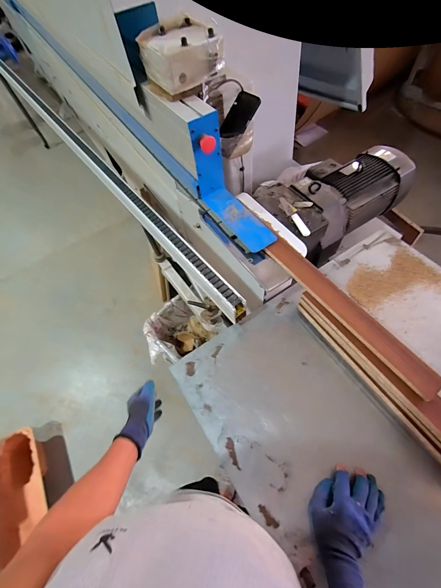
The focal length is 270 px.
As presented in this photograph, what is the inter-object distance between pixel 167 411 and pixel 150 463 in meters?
0.239

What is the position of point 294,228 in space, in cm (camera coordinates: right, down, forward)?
(22.1, -19.4, 79.3)

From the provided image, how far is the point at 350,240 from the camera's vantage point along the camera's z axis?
113.2 centimetres

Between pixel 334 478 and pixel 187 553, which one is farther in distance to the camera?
pixel 334 478

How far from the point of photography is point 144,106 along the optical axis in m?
0.805

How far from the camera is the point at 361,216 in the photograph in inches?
37.89

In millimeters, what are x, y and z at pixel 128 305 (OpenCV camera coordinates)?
(-638, 81, 1851)

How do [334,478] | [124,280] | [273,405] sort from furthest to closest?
[124,280], [273,405], [334,478]

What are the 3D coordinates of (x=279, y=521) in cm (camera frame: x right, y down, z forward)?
(11.8, 45.1, 53.0)

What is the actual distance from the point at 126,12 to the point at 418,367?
1.040 metres

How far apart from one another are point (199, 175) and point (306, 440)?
0.729 m

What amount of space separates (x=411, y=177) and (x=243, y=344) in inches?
34.47

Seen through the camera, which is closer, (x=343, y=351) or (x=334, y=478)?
(x=334, y=478)

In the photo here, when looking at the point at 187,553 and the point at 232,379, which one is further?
the point at 232,379

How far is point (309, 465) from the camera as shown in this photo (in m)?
0.575

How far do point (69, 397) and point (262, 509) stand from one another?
138.8cm

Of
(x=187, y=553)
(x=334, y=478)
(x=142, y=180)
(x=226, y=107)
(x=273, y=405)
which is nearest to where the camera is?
(x=187, y=553)

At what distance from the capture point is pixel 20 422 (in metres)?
1.597

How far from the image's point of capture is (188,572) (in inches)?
9.38

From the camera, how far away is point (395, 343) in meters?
0.566

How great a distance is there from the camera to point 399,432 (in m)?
0.598

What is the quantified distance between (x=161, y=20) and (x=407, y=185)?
943 millimetres

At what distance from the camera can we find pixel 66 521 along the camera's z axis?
34.7 centimetres
